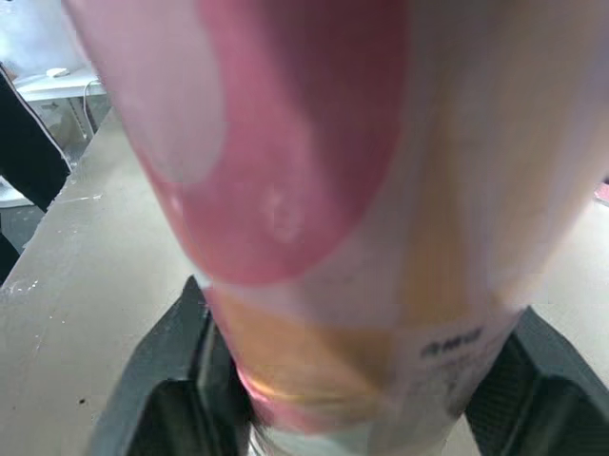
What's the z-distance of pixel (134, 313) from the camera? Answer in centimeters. 14.4 centimeters
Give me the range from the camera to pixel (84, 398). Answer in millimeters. 118 millimeters
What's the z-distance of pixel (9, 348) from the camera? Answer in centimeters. 13.2 centimeters
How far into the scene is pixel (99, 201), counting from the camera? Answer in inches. 7.8 inches
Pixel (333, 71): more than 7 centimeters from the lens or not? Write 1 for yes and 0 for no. 0
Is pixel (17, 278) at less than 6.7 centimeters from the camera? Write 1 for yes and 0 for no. 0
